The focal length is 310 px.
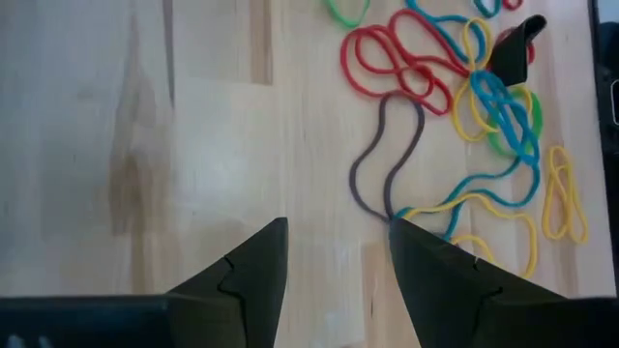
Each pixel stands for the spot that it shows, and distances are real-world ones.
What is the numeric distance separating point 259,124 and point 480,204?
155mm

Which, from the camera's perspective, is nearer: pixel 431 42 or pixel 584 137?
pixel 431 42

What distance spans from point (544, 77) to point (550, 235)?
126 millimetres

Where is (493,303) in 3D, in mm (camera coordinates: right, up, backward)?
(32, -23, -55)

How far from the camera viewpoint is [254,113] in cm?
14.3

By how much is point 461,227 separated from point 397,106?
0.087 meters

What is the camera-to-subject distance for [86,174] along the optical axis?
113 millimetres

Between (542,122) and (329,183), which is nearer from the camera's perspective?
(329,183)

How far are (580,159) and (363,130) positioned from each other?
0.228 m

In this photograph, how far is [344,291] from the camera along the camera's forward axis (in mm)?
157

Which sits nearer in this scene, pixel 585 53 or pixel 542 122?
pixel 542 122

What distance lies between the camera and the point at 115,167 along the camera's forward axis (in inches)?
4.62

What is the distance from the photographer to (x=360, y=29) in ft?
0.566

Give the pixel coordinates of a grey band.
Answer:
(388, 154)

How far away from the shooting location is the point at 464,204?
200mm

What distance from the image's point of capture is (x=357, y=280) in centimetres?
16.1

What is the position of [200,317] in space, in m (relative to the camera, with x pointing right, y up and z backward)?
(-0.015, -0.018, -0.041)

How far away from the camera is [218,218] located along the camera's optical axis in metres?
0.132
